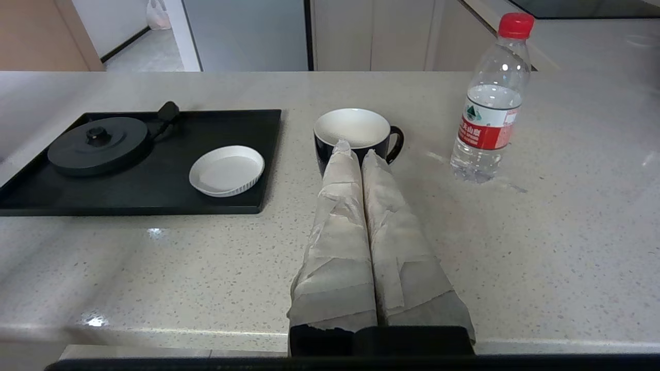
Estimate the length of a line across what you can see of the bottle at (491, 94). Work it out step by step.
True span ~ 6.0 cm
Opposite edges: (469, 87), (520, 104)
Apparent span = sqrt((520 - 469)**2 + (104 - 87)**2) = 54 px
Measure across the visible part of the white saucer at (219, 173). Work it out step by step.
True span ~ 10.3 cm
Opposite edges: (190, 183), (263, 159)
Apparent span = sqrt((263 - 190)**2 + (183 - 159)**2) = 77 px
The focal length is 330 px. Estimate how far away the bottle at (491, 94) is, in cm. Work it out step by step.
Depth = focal length * true span / apparent span = 330 * 6.0 / 54 = 36.7 cm
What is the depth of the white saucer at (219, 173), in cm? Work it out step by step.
Depth = focal length * true span / apparent span = 330 * 10.3 / 77 = 44.1 cm
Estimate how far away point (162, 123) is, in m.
0.56
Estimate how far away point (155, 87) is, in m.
0.67
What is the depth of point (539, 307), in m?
0.32
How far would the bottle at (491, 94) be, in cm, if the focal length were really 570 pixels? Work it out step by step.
Depth = focal length * true span / apparent span = 570 * 6.0 / 54 = 63.3 cm
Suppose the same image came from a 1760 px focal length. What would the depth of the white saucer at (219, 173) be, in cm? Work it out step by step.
Depth = focal length * true span / apparent span = 1760 * 10.3 / 77 = 235.4 cm
